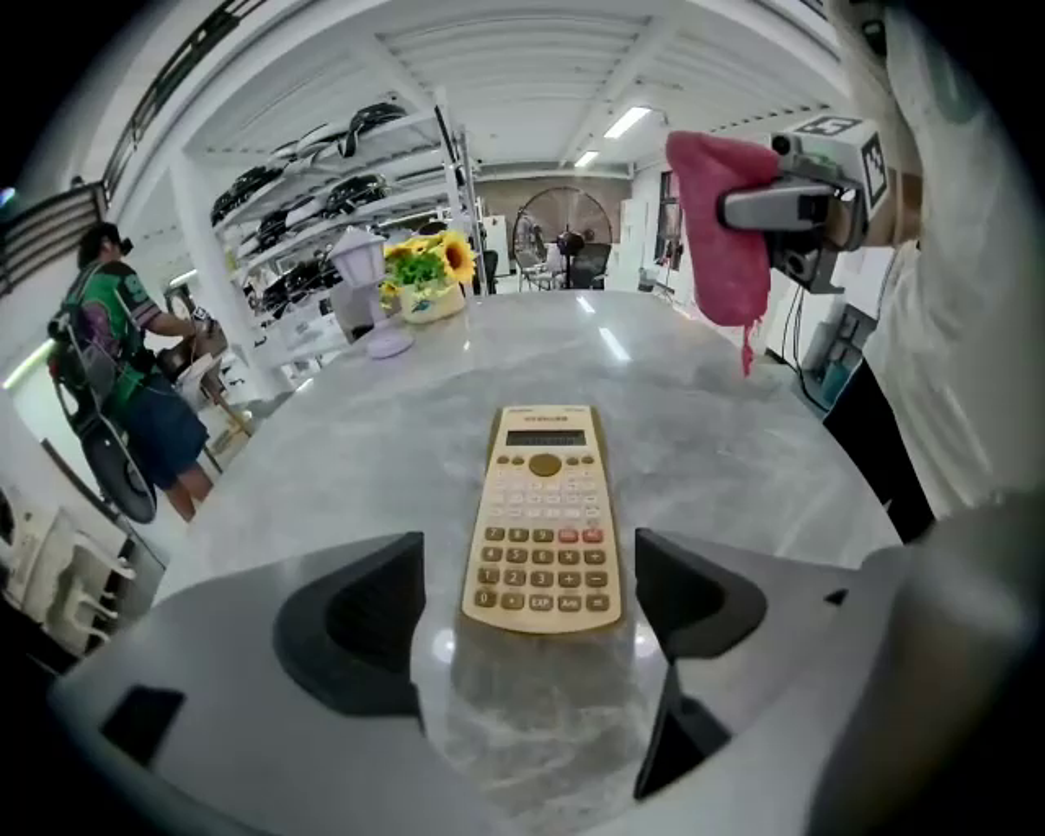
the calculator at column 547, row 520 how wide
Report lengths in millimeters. Approx. 75 millimeters.
